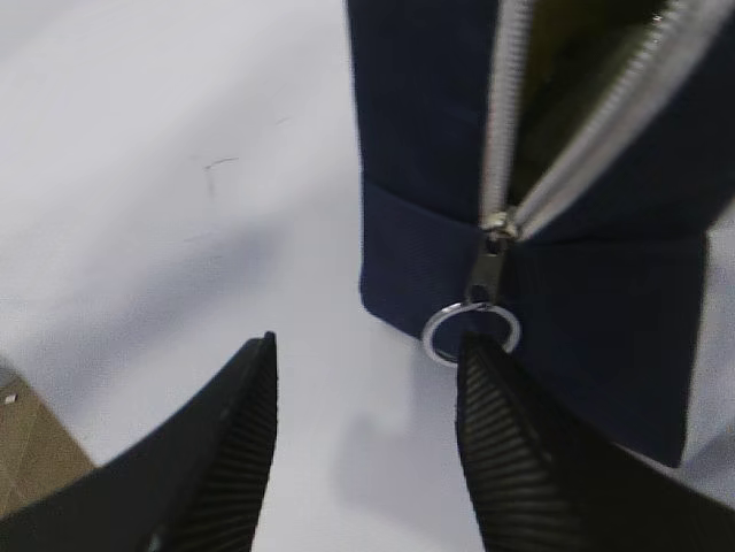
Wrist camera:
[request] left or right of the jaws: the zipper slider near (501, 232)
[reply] Right
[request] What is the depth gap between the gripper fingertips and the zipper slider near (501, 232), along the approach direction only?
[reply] About 4.2 centimeters
